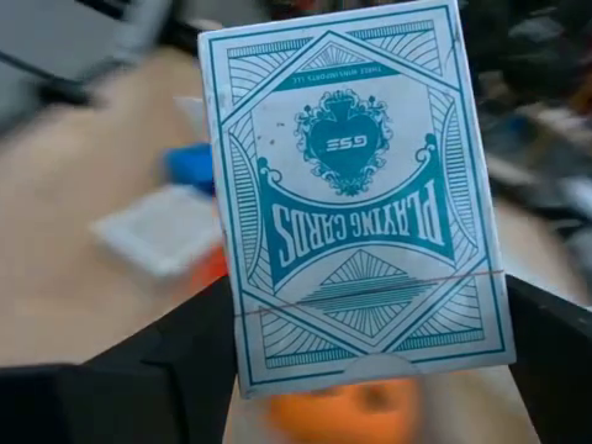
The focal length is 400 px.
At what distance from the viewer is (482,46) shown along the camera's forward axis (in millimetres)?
428

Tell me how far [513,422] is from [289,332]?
1.125 ft

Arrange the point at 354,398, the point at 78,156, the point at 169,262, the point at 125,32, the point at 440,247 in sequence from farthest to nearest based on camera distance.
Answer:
the point at 125,32, the point at 78,156, the point at 169,262, the point at 354,398, the point at 440,247

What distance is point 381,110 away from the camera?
0.308 feet

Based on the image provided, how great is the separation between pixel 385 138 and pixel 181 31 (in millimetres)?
614

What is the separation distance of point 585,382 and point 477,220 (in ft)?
0.13

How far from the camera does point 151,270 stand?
294 millimetres

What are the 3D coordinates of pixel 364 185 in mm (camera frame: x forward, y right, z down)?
(95, 17, -9)

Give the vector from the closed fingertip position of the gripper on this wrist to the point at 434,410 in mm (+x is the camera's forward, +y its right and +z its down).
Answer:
(206, 93, 135)

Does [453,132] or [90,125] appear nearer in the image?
[453,132]

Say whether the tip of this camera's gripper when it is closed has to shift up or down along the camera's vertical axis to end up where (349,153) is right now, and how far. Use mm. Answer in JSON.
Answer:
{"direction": "up", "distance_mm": 35}

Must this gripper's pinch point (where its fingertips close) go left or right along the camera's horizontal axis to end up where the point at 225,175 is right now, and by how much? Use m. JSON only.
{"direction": "left", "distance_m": 0.038}

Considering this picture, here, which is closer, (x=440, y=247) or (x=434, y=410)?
(x=440, y=247)

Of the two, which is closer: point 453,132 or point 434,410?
point 453,132

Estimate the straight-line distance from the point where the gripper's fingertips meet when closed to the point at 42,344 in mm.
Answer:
226

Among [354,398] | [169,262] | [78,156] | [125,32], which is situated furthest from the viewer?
[125,32]

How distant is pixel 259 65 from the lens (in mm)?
98

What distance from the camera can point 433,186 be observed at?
0.09m

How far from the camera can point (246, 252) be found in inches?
3.77

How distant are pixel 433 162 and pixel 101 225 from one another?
276 mm

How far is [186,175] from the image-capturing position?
0.37m

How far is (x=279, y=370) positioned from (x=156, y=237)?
24.5cm

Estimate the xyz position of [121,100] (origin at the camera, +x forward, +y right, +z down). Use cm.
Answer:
(46.2, -19.3, -13.5)

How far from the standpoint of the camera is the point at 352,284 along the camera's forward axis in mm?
94

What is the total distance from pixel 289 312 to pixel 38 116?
398 mm

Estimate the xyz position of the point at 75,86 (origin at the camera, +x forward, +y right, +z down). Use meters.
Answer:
(0.435, -0.227, -0.140)

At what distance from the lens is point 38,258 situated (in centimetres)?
28.6
